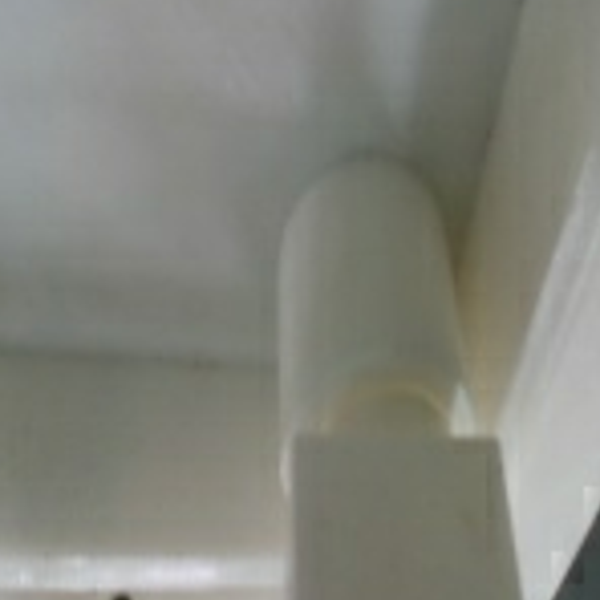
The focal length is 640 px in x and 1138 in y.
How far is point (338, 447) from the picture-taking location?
0.305 ft

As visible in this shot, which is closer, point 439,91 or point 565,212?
point 565,212

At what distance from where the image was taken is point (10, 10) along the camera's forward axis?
10.0 centimetres

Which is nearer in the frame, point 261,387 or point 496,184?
point 496,184

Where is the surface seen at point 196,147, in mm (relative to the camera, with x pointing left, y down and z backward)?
(17, -15, -112)

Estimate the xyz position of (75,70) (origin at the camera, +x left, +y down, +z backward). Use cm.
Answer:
(3.5, -2.0, -10.5)

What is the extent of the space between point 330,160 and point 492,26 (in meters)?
0.030

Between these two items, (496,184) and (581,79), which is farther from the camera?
(496,184)

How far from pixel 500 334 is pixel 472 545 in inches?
0.93

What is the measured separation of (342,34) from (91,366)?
0.212 feet

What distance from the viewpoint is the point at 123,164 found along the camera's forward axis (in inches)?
4.44

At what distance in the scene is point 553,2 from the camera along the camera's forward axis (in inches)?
3.53

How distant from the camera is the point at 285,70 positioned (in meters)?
0.105

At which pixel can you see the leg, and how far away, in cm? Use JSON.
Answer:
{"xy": [399, 439], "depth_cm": 9.4}

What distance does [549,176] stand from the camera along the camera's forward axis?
0.089 meters

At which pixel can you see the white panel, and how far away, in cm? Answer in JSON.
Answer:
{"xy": [147, 156], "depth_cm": 11.2}

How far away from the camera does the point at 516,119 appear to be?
10.0 cm

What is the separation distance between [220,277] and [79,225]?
0.025 meters

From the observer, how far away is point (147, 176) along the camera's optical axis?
114 millimetres
